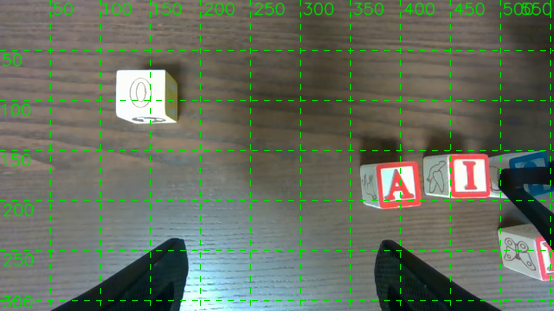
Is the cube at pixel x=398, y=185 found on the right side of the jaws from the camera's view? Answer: Yes.
